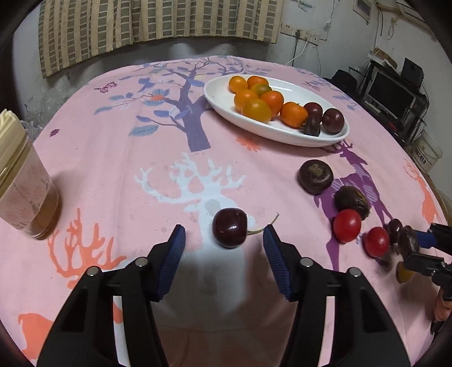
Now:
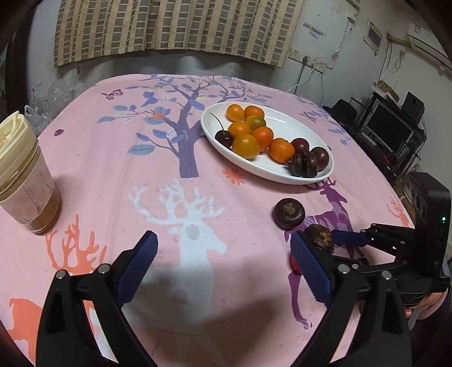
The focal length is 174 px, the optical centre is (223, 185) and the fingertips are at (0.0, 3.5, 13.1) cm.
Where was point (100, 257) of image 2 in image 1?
[107, 251]
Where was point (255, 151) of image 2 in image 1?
[267, 116]
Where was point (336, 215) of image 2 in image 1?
[360, 178]
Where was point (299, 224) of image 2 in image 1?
[327, 187]
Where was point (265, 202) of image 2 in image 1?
[287, 167]
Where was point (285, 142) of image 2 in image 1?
[297, 105]
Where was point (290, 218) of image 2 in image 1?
[318, 180]
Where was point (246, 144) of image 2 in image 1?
[257, 108]
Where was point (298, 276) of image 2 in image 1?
[336, 244]
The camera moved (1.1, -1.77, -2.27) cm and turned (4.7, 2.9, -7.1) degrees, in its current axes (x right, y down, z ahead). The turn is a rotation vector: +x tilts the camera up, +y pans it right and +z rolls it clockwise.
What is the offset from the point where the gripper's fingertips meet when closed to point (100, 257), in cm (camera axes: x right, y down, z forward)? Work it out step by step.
In image 1: (107, 251)
Lens distortion: too large to triangulate
Depth by eye ≈ 12.3 cm
Right of the camera ≈ -11.6 cm
Down from the camera ≈ 6.7 cm
Offset = (right, down, depth) - fingertips = (-11.6, 6.7, 12.3) - (0.0, 3.5, 13.1) = (-11.6, 3.2, -0.8) cm
Between the fingers? no
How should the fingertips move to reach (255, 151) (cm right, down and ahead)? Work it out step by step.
In image 1: (267, 116)
Lens distortion: too large to triangulate
Depth by eye ≈ 24.2 cm
Right of the camera ≈ 4.5 cm
Down from the camera ≈ -4.9 cm
Offset = (right, down, depth) - fingertips = (4.5, -4.9, 24.2) - (0.0, 3.5, 13.1) = (4.5, -8.4, 11.1) cm
Between the fingers? no
